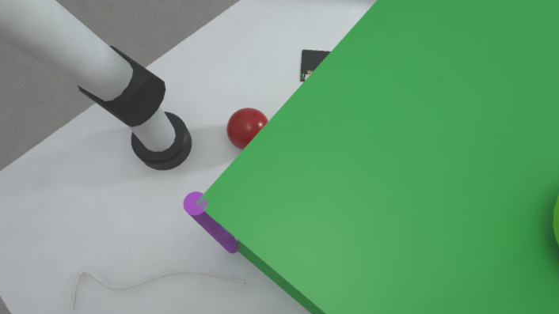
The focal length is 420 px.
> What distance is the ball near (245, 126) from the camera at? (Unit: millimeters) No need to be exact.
519
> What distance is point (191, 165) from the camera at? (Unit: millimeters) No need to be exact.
561
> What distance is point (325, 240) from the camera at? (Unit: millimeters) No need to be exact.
280
